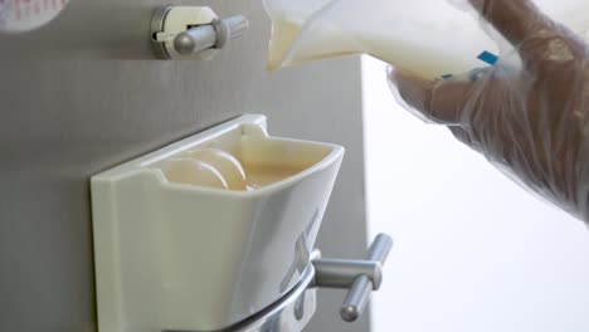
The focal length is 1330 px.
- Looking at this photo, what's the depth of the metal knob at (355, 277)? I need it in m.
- 0.985 meters.
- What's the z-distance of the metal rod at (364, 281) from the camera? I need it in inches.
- About 38.2 inches from the camera.
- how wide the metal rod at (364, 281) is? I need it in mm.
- Best guess: 16 millimeters.
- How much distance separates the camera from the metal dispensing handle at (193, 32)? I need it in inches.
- 32.7 inches.
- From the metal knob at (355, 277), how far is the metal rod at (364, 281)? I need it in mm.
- Estimated: 16 millimeters.
